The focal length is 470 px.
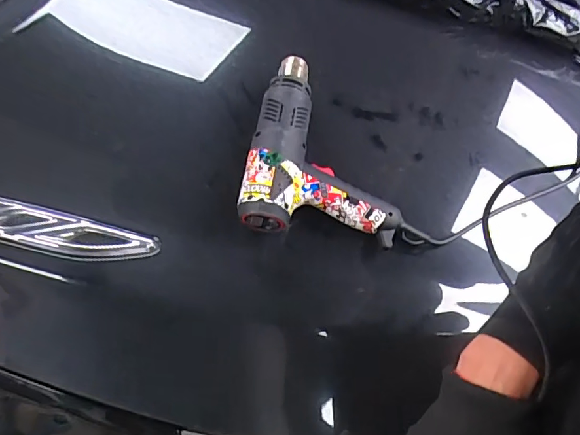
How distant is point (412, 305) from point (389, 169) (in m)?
0.17

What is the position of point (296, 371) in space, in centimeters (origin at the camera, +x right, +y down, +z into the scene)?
(0.8, 17.0, 51.6)

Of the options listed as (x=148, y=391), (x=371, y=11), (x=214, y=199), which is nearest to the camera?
(x=148, y=391)

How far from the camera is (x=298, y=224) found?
54.4 centimetres

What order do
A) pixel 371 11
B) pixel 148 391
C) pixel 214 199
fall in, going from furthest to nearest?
pixel 371 11 > pixel 214 199 > pixel 148 391

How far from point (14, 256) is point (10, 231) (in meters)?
0.03

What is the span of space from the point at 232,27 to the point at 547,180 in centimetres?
87.0

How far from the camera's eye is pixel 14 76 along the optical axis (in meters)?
0.59

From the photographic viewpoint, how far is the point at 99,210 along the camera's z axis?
54.8 centimetres

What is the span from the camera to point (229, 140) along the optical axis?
1.928ft

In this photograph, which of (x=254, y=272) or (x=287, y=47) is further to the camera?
(x=287, y=47)

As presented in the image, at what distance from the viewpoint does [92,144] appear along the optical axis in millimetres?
580

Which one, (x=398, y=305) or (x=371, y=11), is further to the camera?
(x=371, y=11)

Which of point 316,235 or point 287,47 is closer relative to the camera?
point 316,235

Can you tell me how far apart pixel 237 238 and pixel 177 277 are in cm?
7.8

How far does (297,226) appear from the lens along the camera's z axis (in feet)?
1.78

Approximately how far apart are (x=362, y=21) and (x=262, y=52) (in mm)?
155

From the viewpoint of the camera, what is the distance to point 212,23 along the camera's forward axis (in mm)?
1271

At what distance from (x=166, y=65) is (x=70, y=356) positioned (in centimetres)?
125.1

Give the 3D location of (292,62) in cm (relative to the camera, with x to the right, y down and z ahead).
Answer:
(0.4, -17.7, 54.6)

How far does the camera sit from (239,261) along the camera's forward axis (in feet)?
1.76

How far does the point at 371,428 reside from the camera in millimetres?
514

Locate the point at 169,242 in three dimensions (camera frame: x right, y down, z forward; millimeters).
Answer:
(-134, 28, 538)
